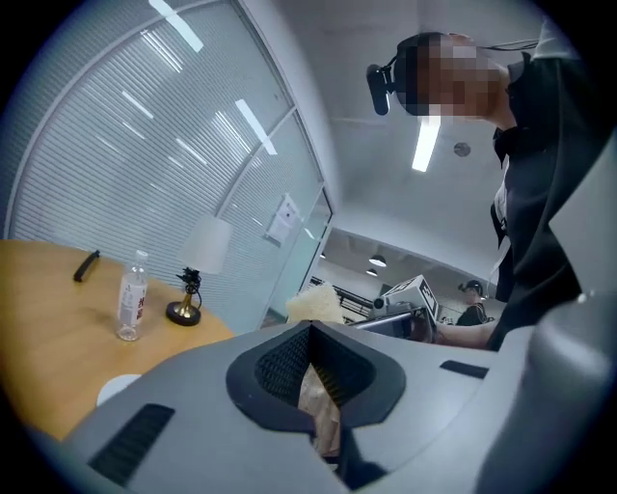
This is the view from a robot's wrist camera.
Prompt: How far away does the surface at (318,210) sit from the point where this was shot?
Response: Its depth is about 229 cm.

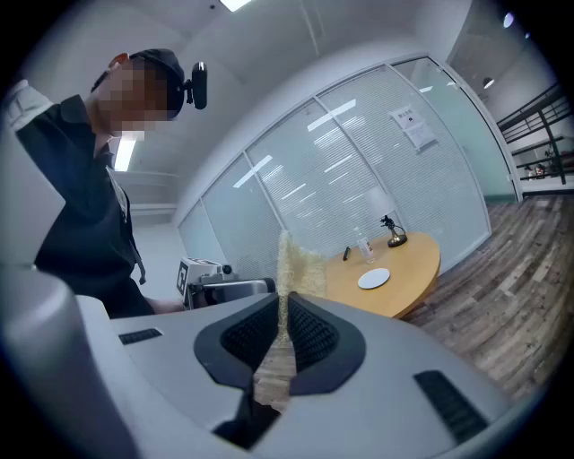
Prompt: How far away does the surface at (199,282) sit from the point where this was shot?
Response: Its depth is about 18 cm.

